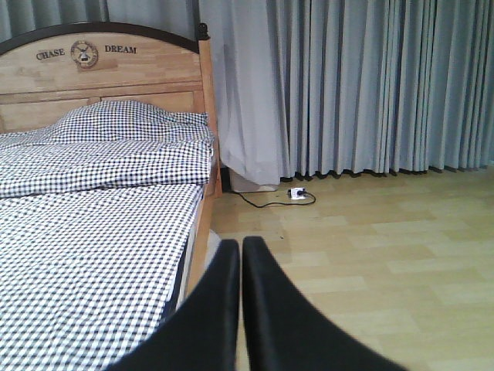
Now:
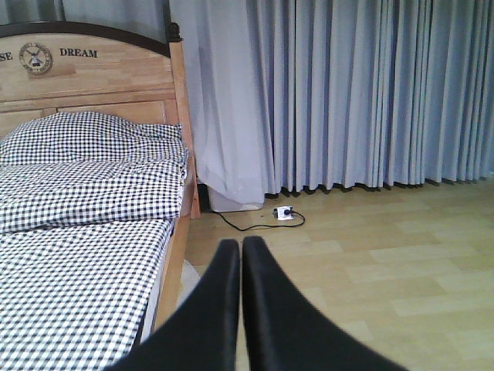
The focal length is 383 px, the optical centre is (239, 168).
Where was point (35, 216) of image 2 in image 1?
[95, 179]
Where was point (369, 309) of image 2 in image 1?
[367, 268]
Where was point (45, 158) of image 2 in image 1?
[94, 139]
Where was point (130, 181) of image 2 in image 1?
[169, 154]
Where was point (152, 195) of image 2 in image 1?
[187, 165]
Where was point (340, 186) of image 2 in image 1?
[350, 172]
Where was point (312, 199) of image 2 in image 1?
[323, 183]
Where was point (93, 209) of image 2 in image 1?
[141, 174]
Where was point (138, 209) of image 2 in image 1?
[176, 175]
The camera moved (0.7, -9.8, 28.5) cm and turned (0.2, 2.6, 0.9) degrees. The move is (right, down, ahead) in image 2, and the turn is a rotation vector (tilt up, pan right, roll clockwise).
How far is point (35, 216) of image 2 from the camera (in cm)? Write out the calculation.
In image 1: (95, 179)
Lens distortion: small
Without the rotation = (95, 179) rotated by (-0.2, -2.6, -0.9) degrees = (75, 183)
Shift in x = 75 − 35 = 40 px
Pixels from centre = 75 − 239 = -164 px
Depth = (focal length × move right − pixels from centre × move ahead) / shift = (383 × 0.7 − (-164) × 28.5) / 40 = (268.1 − (-4674)) / 40 = 4942.1 / 40 = 123.6 cm
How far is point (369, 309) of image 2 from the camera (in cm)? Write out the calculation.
In image 1: (367, 268)
Lens distortion: small
Without the rotation = (367, 268) rotated by (-0.2, -2.6, -0.9) degrees = (350, 266)
Shift in y = 266 − 309 = -43 px
Pixels from centre = 266 − 168 = 98 px
Depth = (focal length × move down − pixels from centre × move ahead) / shift = (383 × (-9.8) − 98 × 28.5) / (-43) = (-3753.4 − 2793) / (-43) = -6546.4 / (-43) = 152.2 cm
